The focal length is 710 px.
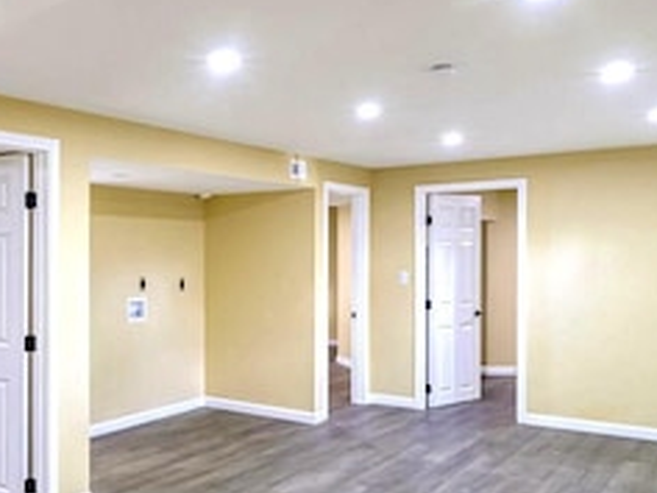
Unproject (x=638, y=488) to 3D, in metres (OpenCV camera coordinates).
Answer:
(1.95, 1.64, 5.69)

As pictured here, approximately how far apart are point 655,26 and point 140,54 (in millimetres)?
2097

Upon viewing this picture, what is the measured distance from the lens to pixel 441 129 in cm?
572

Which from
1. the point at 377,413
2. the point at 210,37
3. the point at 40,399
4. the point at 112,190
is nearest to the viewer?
the point at 210,37

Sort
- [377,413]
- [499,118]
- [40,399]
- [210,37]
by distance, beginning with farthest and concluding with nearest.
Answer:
[377,413] > [499,118] > [40,399] > [210,37]

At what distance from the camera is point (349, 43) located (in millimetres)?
3281

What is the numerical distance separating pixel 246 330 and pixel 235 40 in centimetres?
456

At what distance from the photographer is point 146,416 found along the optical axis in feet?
21.8

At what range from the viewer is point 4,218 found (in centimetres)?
405

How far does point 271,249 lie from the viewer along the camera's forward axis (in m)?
7.11

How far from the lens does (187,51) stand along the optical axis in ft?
10.4

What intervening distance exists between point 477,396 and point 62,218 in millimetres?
5769

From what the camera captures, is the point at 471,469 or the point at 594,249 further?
the point at 594,249

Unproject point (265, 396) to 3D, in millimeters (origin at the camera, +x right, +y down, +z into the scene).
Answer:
(-686, 1488, 7196)

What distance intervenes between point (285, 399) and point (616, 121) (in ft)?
11.7

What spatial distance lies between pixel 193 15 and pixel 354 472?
3.87m

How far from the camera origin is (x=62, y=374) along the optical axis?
4.08m

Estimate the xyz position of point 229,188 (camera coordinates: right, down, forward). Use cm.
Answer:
(-97, -55, 668)

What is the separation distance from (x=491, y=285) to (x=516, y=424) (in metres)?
3.23

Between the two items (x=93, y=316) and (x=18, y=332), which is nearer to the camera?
(x=18, y=332)

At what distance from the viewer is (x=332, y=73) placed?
3.80 m

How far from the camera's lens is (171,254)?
6.99m

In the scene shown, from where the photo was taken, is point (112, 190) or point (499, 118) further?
point (112, 190)
